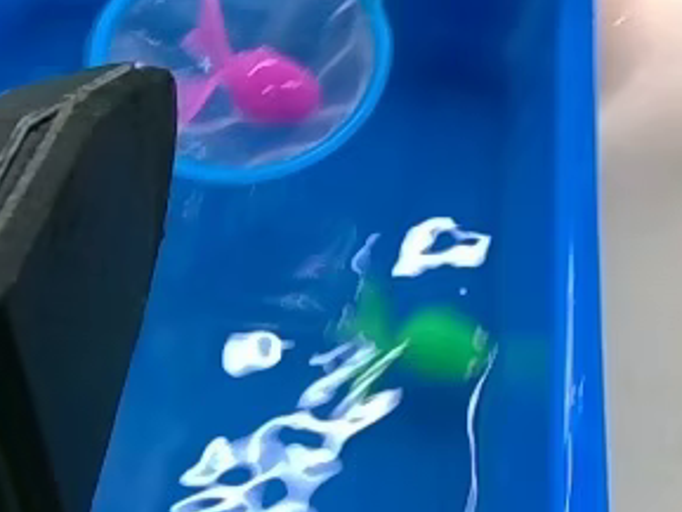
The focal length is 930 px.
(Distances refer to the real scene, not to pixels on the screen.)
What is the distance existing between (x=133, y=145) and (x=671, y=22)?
0.34 meters

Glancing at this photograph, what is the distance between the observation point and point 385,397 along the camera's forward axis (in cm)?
23.5

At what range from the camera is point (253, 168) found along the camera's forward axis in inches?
8.76

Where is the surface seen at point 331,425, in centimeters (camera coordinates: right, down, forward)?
(-0.2, 4.1, 23.1)

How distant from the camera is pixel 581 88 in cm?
22.4

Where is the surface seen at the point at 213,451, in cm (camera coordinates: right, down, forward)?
(-2.9, 4.5, 22.6)

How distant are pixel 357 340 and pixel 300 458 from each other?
0.03 m

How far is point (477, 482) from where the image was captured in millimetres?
223

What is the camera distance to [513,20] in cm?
27.7

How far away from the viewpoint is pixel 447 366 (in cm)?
23.8

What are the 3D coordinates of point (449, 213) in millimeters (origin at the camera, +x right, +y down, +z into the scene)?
(32, -13, 271)

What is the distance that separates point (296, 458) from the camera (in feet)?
0.74

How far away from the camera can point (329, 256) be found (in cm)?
25.7

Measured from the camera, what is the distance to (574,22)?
0.779 ft
